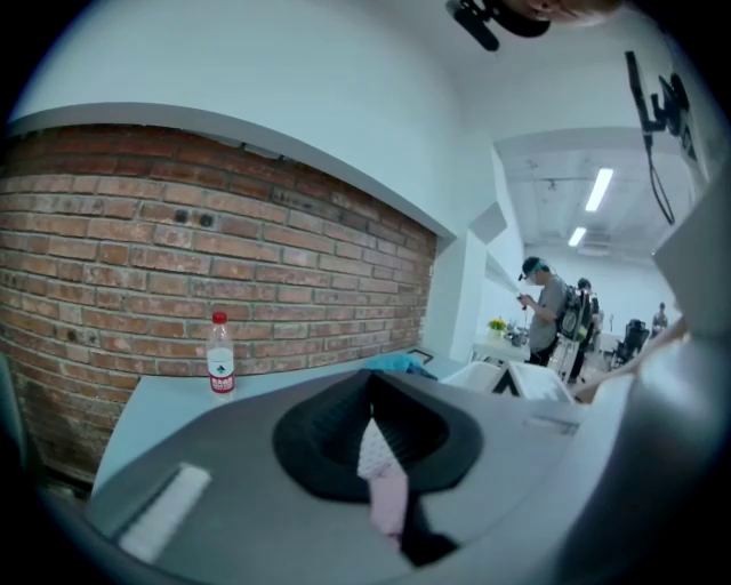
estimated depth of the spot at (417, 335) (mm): 995
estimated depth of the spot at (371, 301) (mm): 733
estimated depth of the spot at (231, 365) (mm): 323
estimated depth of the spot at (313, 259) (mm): 551
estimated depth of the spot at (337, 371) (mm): 595
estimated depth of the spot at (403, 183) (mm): 583
